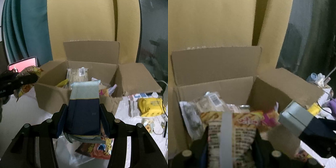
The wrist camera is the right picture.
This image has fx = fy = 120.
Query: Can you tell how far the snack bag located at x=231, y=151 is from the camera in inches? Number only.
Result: 3
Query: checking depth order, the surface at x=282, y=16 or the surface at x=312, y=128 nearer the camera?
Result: surface at x=312, y=128
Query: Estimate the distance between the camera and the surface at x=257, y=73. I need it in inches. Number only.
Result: 17
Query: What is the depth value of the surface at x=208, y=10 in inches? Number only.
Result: 10
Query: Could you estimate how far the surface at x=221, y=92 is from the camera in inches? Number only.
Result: 15
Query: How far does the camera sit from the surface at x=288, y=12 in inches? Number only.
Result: 13
